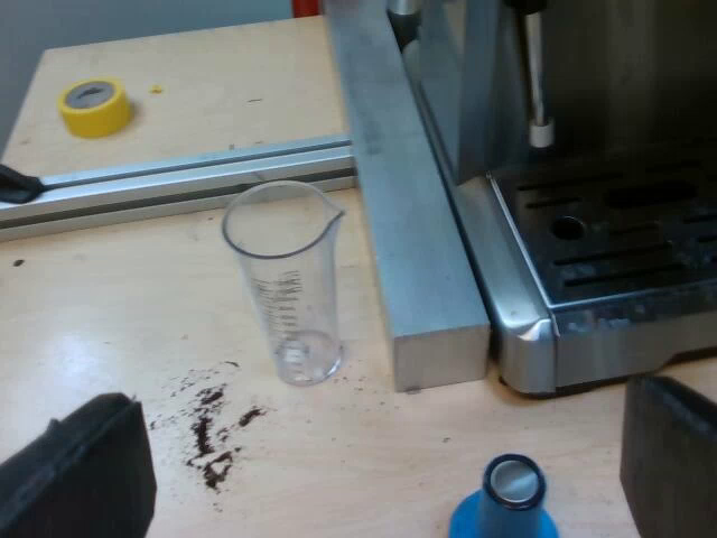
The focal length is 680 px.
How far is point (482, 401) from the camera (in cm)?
38.0
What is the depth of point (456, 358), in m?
0.372
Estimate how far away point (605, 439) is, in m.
0.360
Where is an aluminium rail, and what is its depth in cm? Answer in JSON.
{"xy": [168, 179], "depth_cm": 49.6}
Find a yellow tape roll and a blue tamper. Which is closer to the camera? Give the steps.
Yellow tape roll: at (95, 107), depth ≈ 56.8 cm
Blue tamper: at (506, 504), depth ≈ 26.8 cm
Comparison: 26.8 < 56.8
Answer: blue tamper
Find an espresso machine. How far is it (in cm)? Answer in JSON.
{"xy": [583, 168], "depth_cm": 41.8}
